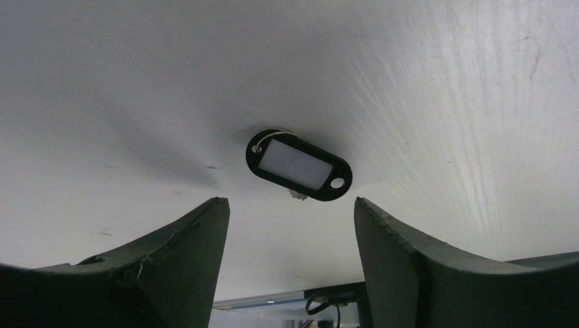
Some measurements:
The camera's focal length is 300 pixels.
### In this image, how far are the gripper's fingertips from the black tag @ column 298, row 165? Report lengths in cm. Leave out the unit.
2.9

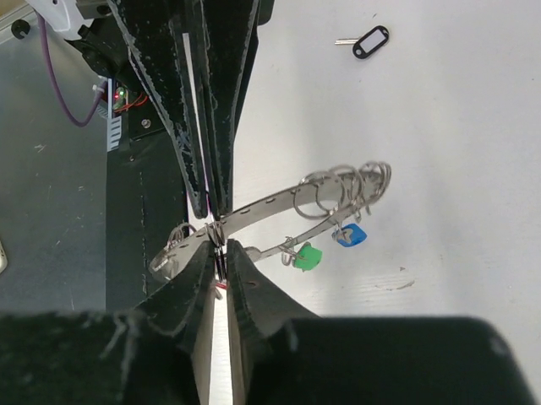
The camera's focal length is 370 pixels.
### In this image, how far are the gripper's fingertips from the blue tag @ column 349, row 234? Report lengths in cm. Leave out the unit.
27.0

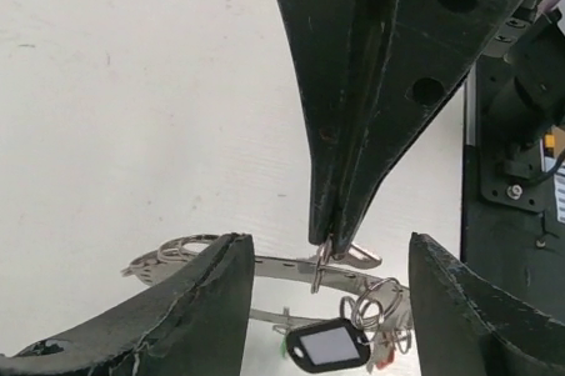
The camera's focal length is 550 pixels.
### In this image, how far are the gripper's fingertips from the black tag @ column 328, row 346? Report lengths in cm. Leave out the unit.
9.6

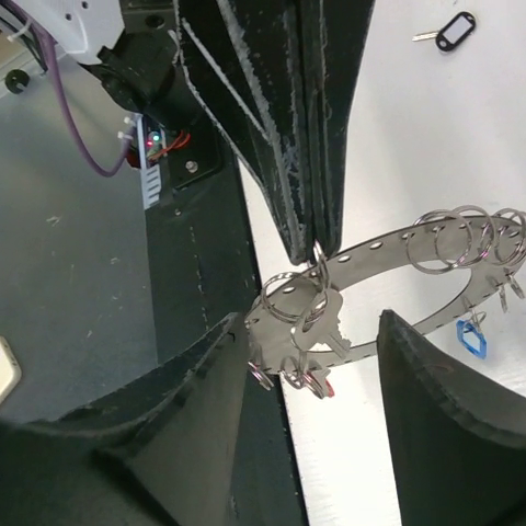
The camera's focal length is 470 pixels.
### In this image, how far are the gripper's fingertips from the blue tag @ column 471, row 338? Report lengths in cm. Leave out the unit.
26.3

